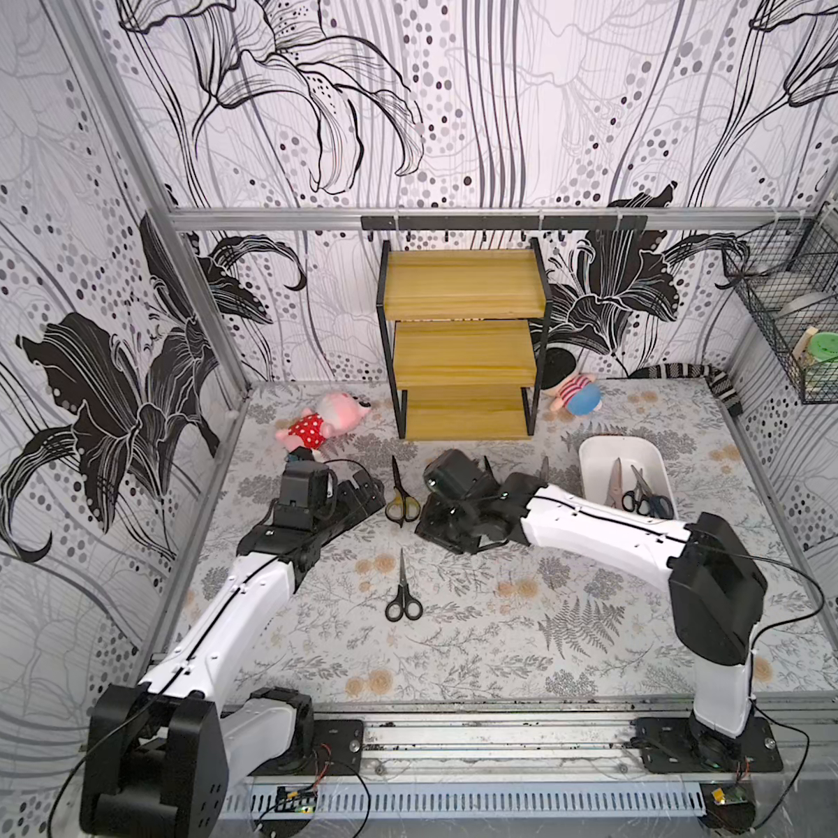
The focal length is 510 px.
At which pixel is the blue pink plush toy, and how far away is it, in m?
(580, 396), 1.138 m
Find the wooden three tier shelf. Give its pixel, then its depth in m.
(463, 327), 1.134 m
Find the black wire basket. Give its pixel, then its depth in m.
(834, 311), 0.802 m
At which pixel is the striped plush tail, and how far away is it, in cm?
(718, 378), 123.4 cm
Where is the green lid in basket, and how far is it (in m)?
(823, 346), 0.810 m
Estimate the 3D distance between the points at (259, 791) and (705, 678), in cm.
62.6
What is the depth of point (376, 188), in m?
0.916
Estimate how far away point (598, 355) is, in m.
1.221
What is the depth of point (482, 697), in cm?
80.4
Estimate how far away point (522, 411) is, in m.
1.178
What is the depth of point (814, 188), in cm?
92.1
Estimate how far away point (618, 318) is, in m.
1.148
